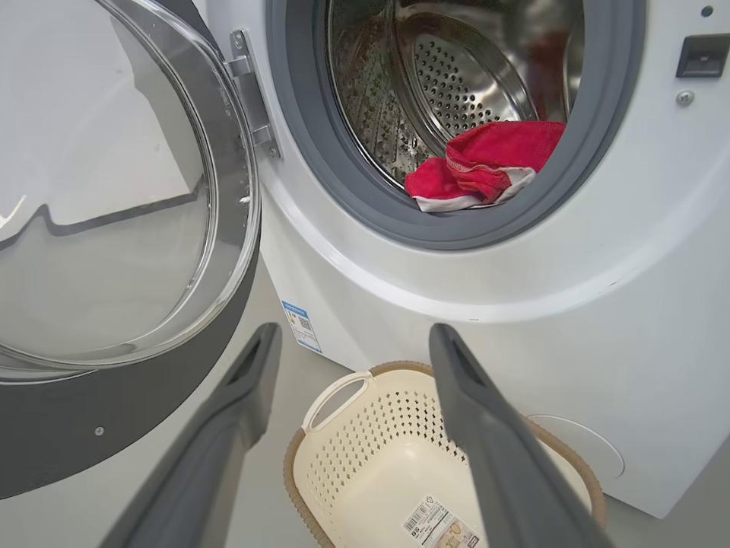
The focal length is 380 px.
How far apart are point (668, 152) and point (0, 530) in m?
0.904

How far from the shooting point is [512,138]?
14.90 inches

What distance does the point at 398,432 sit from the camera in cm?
52.4

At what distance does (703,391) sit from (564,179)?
0.196 m

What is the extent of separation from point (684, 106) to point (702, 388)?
211 millimetres

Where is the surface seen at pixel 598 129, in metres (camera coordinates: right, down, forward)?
(0.156, -0.097, 0.252)

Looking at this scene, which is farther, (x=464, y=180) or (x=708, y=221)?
(x=464, y=180)

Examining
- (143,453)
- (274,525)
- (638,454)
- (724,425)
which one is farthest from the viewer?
(143,453)

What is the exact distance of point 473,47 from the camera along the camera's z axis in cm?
58.2

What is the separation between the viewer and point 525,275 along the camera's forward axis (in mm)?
350

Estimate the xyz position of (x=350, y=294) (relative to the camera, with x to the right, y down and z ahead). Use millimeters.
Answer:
(-21, 28, 508)

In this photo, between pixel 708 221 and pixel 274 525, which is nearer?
pixel 708 221

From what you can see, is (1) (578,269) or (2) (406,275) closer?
(1) (578,269)

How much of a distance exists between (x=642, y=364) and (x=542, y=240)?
12.6 cm

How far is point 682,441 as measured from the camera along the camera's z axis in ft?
1.059

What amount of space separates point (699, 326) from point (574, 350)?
0.094 meters

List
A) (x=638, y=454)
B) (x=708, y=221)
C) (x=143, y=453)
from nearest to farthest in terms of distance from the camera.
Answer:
(x=708, y=221) → (x=638, y=454) → (x=143, y=453)

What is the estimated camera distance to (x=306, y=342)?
700 mm

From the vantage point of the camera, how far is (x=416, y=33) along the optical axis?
59.3cm

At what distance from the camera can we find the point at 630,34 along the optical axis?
21.6 cm

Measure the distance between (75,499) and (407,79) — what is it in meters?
0.854

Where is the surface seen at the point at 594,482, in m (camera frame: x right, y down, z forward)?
(0.200, 0.183, 0.327)

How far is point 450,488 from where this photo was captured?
1.545 ft
